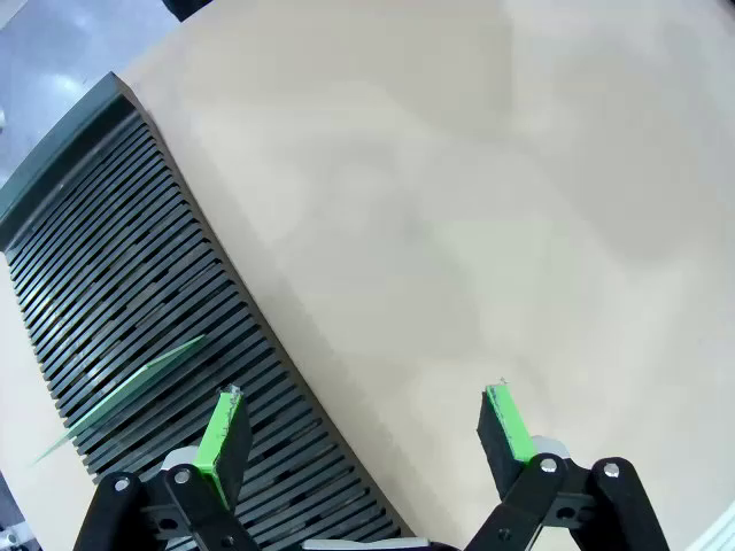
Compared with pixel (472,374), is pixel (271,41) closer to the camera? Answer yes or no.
No.
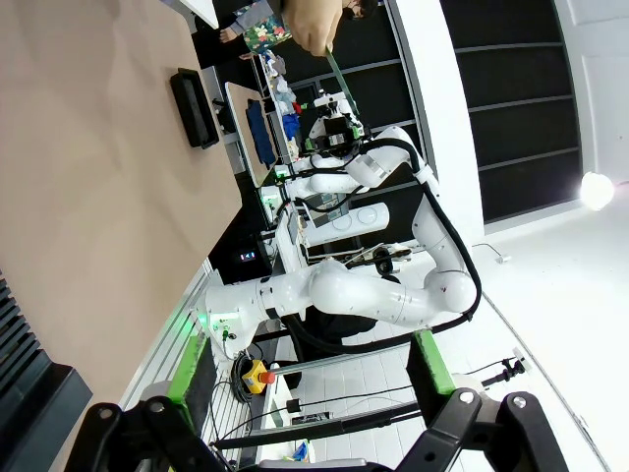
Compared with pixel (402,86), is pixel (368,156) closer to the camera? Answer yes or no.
Yes.
